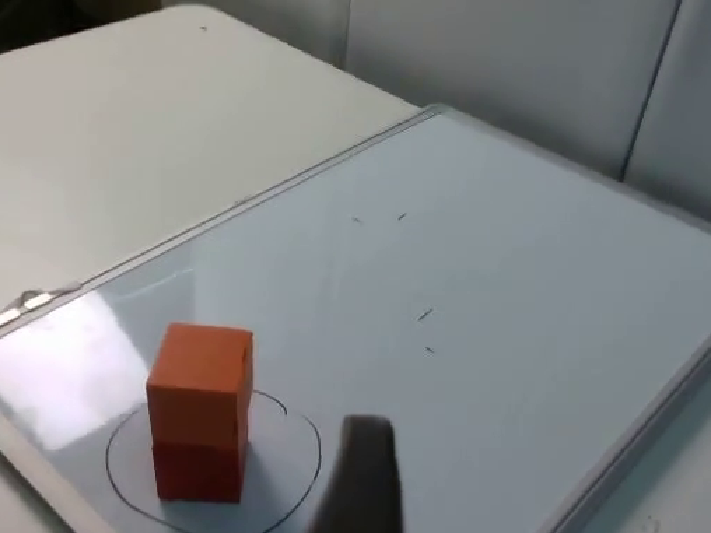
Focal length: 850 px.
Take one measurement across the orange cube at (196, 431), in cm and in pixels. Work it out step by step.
Actual span ≈ 11.0 cm
Opposite edges: (193, 501), (202, 325)
Apparent span = √((202 - 193)² + (501 - 325)²) = 176 px
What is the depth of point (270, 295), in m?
0.67
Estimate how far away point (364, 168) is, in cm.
83.5
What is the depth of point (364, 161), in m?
0.84
